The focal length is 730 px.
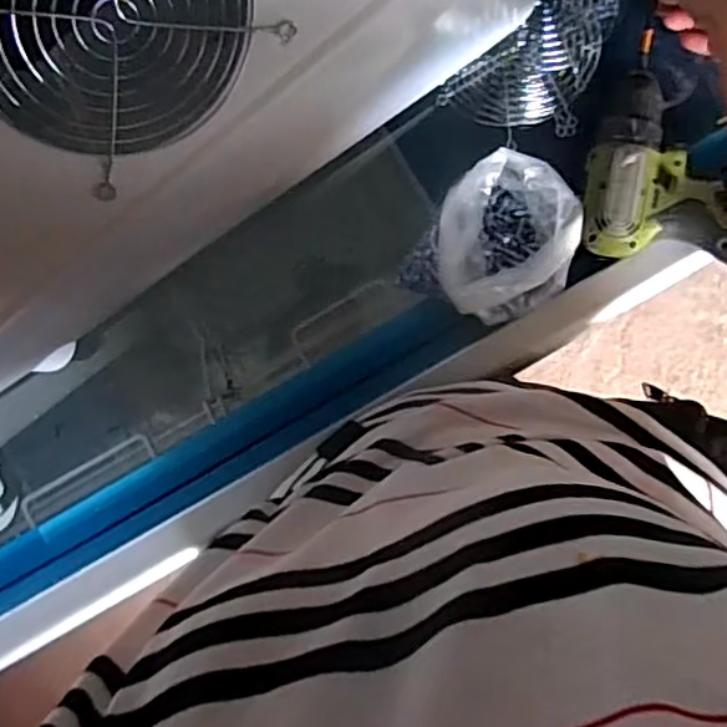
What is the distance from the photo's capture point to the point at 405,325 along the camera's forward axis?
605 millimetres

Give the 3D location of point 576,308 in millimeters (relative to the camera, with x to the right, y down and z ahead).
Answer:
(162, -45, 571)

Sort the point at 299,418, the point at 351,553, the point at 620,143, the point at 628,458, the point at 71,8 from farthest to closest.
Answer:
the point at 299,418 → the point at 620,143 → the point at 628,458 → the point at 351,553 → the point at 71,8

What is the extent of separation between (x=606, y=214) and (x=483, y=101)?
133mm

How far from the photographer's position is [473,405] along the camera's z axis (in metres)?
0.45

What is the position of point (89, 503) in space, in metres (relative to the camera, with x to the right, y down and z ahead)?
(-0.228, 0.114, 0.604)

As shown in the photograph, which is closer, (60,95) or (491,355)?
(60,95)

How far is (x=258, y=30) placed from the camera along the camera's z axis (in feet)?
0.96

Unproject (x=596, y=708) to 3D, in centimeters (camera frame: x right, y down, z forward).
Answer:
(6.0, 8.9, 20.8)

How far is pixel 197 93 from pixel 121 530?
15.97 inches

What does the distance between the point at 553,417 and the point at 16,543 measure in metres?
0.45

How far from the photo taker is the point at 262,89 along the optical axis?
313 mm

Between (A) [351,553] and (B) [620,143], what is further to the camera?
(B) [620,143]

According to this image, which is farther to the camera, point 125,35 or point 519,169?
point 519,169

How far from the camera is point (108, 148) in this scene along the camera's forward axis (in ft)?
0.96

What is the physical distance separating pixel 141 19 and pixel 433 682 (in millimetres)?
255

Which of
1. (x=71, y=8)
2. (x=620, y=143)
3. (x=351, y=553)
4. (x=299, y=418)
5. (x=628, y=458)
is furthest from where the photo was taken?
(x=299, y=418)

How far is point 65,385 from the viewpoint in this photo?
80.4 cm

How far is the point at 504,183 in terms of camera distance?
1.814ft

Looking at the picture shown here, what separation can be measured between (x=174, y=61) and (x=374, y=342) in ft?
1.17

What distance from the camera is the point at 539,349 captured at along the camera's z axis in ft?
1.88

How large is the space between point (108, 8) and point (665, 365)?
4.308 feet

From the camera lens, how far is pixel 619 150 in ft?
1.77
